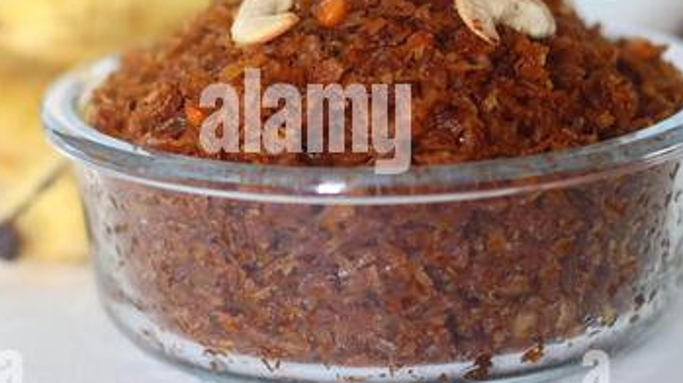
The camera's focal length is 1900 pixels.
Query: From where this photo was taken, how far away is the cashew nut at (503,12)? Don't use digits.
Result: Forty-six centimetres
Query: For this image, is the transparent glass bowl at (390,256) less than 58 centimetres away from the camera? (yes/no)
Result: Yes
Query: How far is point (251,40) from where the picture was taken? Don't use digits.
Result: Forty-six centimetres
